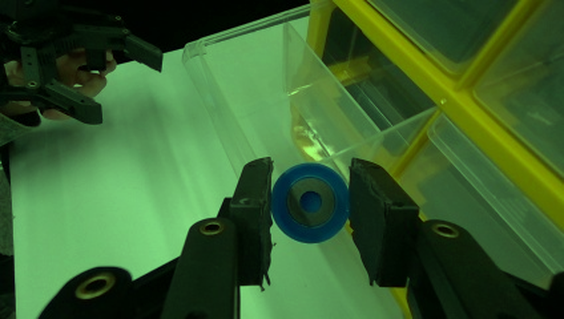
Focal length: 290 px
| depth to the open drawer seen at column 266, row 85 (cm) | 24.7 |
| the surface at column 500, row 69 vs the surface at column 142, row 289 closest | surface at column 142, row 289 |
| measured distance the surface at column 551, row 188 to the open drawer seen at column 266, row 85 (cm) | 19.4 |
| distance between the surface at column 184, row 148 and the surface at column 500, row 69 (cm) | 33.8 |
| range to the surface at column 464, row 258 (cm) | 5.7 |
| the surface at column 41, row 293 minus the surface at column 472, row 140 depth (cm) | 13.8 |
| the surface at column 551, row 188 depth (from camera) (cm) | 12.1 |
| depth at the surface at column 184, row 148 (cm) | 37.9 |
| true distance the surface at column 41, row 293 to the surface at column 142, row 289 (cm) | 32.1 |
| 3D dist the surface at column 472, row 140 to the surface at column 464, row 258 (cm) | 11.1 |
